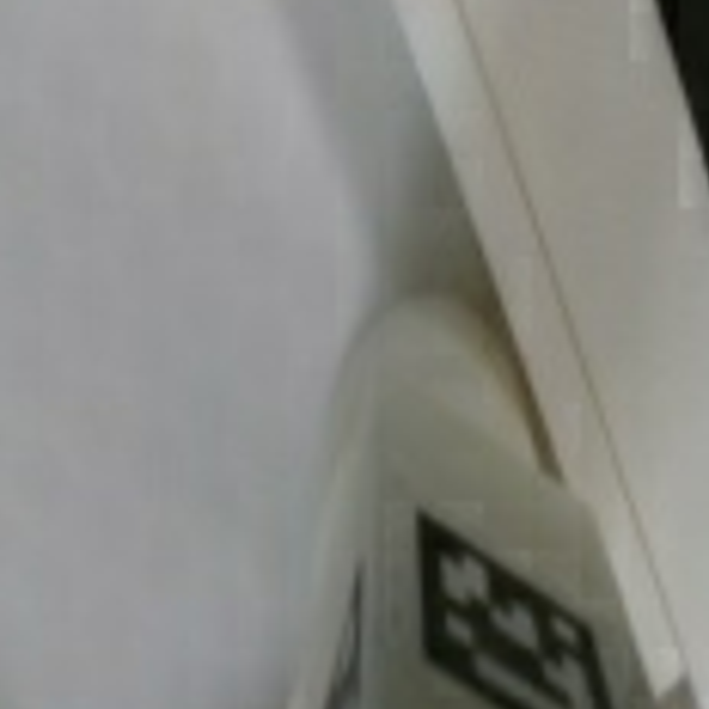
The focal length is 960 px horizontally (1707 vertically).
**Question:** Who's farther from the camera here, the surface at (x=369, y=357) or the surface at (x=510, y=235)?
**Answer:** the surface at (x=369, y=357)

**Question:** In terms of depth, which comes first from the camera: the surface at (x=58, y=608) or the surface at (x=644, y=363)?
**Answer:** the surface at (x=644, y=363)

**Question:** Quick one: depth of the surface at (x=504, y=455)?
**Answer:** roughly 123 millimetres

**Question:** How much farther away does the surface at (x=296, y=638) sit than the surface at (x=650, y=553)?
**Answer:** roughly 30 millimetres

